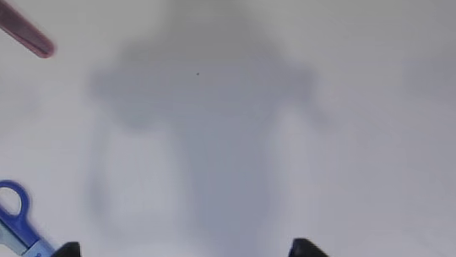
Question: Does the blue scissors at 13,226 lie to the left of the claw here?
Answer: yes

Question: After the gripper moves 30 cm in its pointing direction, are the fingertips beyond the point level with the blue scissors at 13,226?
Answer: yes

